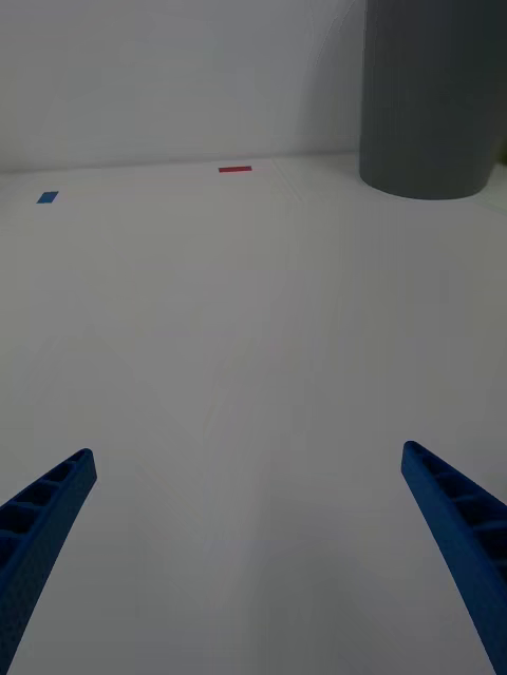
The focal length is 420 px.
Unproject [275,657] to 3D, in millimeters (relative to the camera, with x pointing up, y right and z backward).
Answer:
(-120, 9, -155)

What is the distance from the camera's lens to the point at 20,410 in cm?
25.2

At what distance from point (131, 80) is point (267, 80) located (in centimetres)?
17.3

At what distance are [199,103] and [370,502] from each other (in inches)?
21.08

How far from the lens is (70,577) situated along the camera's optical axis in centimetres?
17.9

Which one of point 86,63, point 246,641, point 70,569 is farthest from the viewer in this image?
point 86,63

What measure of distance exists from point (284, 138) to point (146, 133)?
0.191m

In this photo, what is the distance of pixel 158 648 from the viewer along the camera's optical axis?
159mm

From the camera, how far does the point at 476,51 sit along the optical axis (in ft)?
1.221

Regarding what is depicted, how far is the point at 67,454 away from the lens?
0.227m

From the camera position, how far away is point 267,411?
0.807 ft

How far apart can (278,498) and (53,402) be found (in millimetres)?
151

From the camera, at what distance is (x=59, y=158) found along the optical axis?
1.894 feet

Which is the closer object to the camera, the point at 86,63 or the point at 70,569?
the point at 70,569

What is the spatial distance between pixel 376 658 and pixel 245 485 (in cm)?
8.8

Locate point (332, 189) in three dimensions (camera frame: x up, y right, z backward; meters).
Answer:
(0.183, 0.098, -0.504)

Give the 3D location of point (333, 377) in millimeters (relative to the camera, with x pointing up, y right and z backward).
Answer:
(-24, 52, -265)

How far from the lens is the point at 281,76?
20.89 inches

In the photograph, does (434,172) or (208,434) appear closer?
(208,434)

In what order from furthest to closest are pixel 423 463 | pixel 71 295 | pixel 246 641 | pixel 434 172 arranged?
pixel 434 172
pixel 71 295
pixel 246 641
pixel 423 463

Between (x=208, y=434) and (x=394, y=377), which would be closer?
(x=208, y=434)

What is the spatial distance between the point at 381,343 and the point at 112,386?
183 mm

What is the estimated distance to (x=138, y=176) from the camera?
0.557 metres
